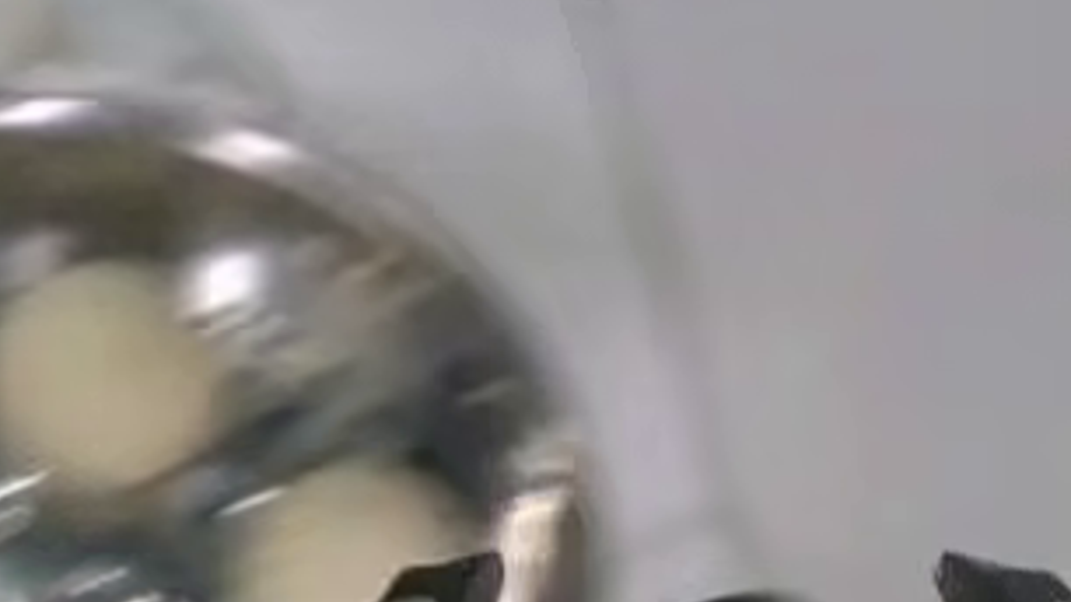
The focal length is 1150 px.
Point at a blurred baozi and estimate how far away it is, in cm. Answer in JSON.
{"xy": [96, 379], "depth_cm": 35.9}
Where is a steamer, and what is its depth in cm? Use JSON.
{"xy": [526, 470], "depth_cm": 36.7}
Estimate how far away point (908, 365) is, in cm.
52.1
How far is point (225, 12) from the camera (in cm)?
71.2
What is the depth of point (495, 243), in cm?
70.0
